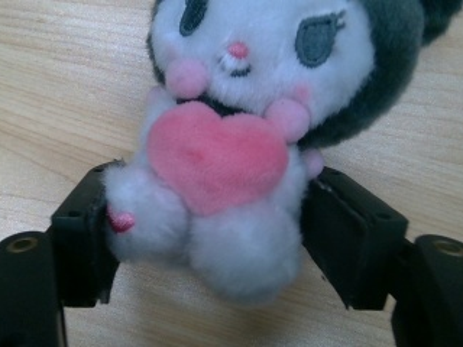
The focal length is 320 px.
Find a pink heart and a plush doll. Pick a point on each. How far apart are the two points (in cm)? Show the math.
Pink heart: pixel (219, 156), depth ≈ 6.2 cm
Plush doll: pixel (282, 71), depth ≈ 7.6 cm
Gap in the image plane ≈ 2.7 cm
Depth gap = 7.6 - 6.2 = 1.4 cm
Straight-line distance = √(gap in the image plane² + depth gap²) = √(2.7² + 1.4²) = 3.0 cm
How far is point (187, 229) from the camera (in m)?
0.069
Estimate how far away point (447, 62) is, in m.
0.117
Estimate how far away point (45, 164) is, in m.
0.118
